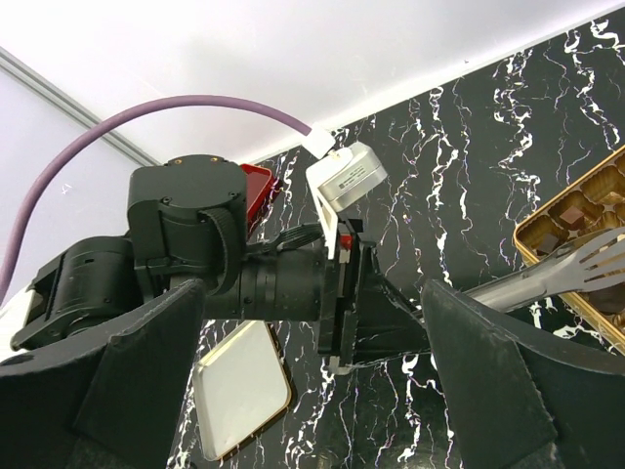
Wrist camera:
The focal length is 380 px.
Looking at the point at 536,146 and the point at 472,39, the camera sits closer to the point at 536,146.
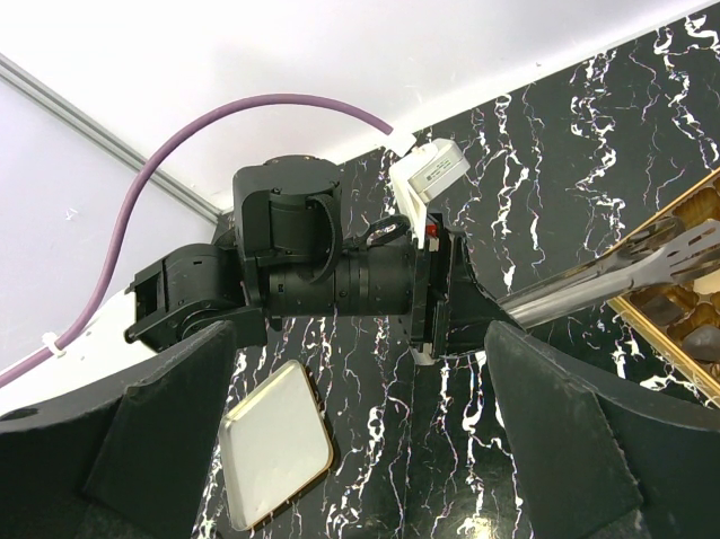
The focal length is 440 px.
Looking at the point at 273,37 and the point at 191,188, the camera sits closer to the point at 273,37.
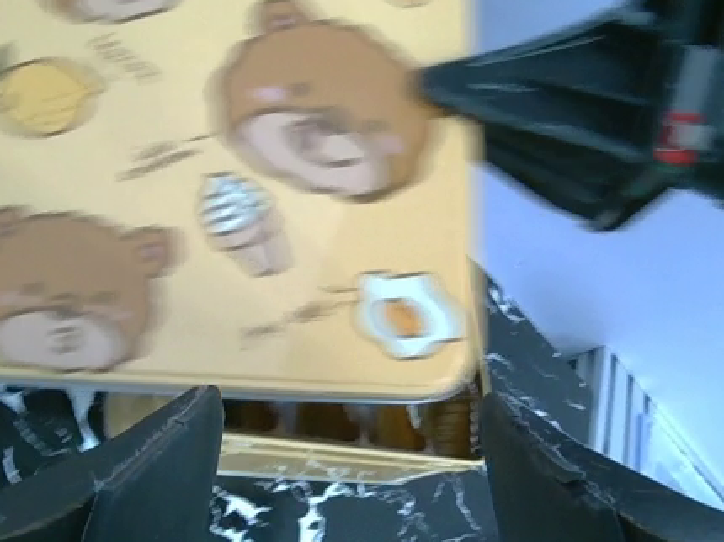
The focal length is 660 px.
Looking at the point at 409,495 and the point at 278,514, the camera sits closer to the point at 278,514.
